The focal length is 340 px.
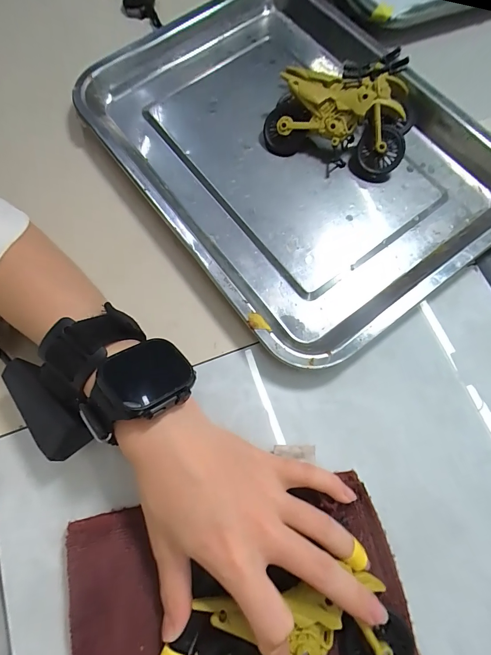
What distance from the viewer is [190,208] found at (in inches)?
12.14

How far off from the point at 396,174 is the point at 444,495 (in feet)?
0.848

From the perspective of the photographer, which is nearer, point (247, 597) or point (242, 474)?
point (247, 597)

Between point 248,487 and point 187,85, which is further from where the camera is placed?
point 187,85

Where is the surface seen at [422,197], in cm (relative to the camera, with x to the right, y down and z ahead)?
(15.5, -11.3, 29.4)

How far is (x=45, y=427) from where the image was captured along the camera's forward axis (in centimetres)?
21.1

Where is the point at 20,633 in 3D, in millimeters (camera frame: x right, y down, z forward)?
(-137, 187, 206)

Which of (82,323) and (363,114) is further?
(363,114)

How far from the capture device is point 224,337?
0.854 ft

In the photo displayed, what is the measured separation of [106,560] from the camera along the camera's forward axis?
0.681 feet

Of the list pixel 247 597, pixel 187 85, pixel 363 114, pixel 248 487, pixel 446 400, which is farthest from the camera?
pixel 187 85

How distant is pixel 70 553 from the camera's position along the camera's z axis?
0.207 meters

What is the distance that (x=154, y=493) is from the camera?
0.613 ft

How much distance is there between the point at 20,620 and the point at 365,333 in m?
0.287

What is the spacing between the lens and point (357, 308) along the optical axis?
0.266 m

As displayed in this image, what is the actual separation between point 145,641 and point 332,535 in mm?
128

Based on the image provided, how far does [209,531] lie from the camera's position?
17.8 cm

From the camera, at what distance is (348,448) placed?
0.236m

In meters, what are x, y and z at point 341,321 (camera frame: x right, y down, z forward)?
(0.075, -0.005, 0.262)

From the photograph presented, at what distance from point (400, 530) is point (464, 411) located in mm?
95

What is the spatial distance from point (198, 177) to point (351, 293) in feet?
0.545

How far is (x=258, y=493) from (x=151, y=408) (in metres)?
0.080

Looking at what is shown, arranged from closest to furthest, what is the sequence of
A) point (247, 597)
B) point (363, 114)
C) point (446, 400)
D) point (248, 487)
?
point (247, 597) < point (248, 487) < point (446, 400) < point (363, 114)
